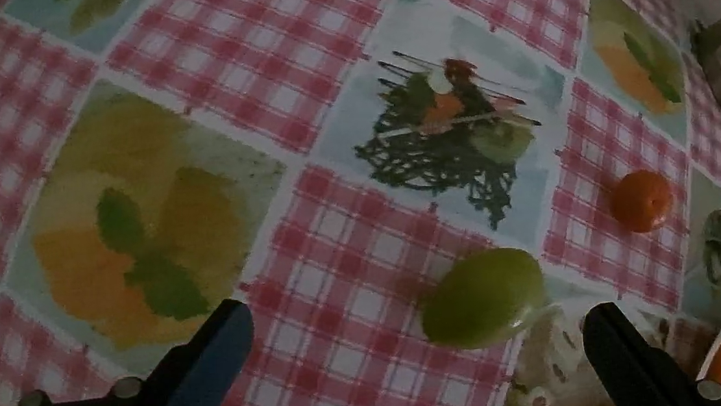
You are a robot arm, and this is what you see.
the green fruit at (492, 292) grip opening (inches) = 2.0
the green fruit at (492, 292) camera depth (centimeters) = 14.7
